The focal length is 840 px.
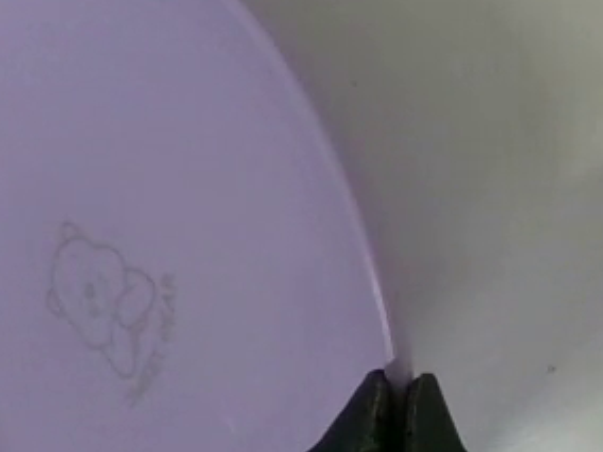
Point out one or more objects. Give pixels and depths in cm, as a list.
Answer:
- lavender plate (56, 206): 20.0 cm

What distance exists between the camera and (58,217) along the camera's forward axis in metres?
0.201

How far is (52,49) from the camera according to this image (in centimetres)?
18.8

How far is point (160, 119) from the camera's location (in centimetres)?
18.0

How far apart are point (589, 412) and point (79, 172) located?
13.1 centimetres

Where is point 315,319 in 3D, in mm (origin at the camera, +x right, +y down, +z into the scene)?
(3, 19, 168)

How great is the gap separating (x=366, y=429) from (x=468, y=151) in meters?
0.101

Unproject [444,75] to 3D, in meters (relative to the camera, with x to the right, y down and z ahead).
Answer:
(0.034, -0.035, 0.196)

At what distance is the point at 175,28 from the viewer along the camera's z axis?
0.172m

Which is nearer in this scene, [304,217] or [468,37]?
[304,217]

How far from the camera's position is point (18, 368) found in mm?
218

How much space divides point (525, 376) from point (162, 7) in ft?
0.383

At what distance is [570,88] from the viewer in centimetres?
18.6

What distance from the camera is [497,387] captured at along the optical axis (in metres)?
0.202

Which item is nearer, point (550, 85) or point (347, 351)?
point (347, 351)

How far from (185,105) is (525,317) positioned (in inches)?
3.63

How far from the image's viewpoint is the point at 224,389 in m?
0.184

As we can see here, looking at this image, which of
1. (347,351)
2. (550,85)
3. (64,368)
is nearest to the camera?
(347,351)
